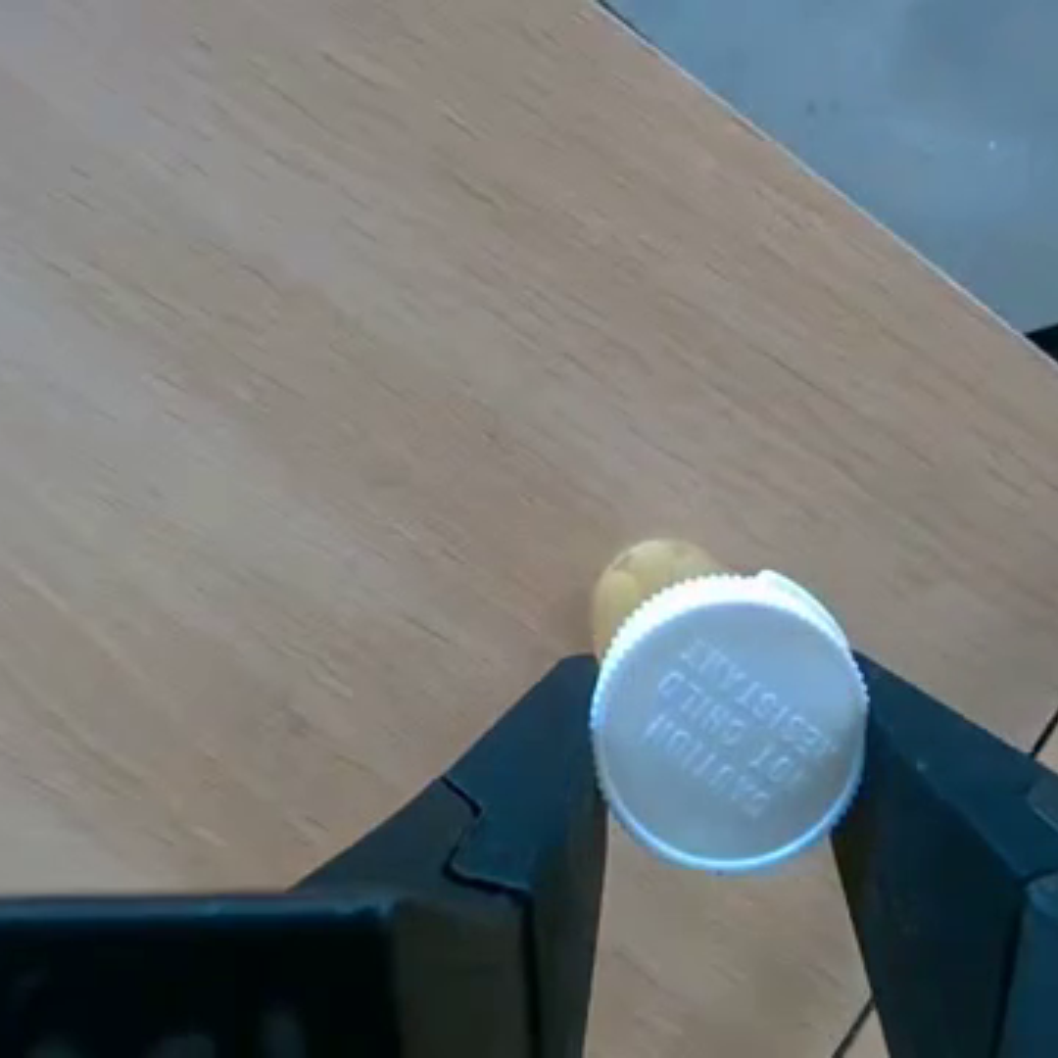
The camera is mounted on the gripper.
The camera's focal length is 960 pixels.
[request] Planning a pinch grasp: is the white cap at (733, 686) narrower than the 1 centimetre finger gap?
[reply] no
